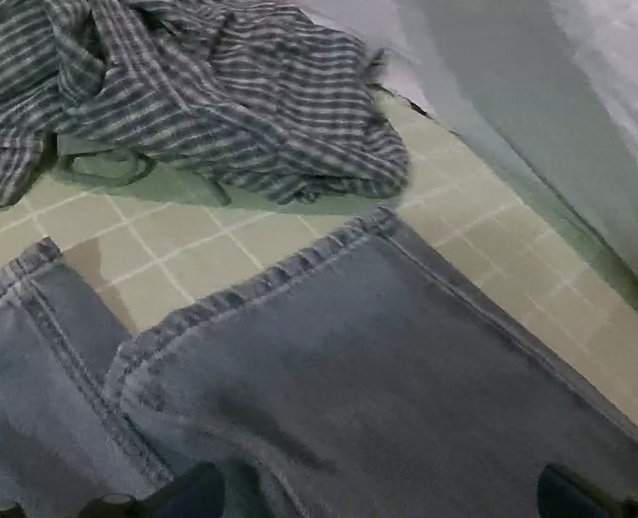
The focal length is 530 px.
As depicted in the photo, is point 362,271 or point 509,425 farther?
point 362,271

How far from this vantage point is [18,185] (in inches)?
11.24

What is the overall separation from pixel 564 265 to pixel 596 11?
0.646 ft

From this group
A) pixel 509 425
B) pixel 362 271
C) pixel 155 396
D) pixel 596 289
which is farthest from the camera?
pixel 596 289

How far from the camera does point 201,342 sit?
235 mm

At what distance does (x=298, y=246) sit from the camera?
1.017 ft

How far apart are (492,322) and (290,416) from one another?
146mm

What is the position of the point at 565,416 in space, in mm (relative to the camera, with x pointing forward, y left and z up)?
(261, -139, -87)

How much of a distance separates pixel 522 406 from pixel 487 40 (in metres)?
0.296

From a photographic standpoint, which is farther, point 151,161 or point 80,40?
point 151,161

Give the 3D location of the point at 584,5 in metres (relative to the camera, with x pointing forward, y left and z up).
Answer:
(0.311, -0.182, 0.192)

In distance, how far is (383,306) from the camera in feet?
0.946

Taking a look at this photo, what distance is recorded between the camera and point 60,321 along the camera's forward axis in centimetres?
22.4

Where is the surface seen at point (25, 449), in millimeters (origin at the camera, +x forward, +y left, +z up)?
(181, 125, -72)

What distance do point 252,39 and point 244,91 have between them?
64mm

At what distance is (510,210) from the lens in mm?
394

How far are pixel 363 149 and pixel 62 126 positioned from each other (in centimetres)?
19.7

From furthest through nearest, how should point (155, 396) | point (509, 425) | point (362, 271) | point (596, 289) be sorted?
point (596, 289), point (362, 271), point (509, 425), point (155, 396)

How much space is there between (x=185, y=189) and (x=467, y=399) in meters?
0.210

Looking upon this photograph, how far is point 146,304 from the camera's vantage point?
0.848 ft

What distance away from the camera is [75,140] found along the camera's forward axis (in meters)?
0.307

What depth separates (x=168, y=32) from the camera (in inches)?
12.18

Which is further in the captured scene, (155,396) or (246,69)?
(246,69)
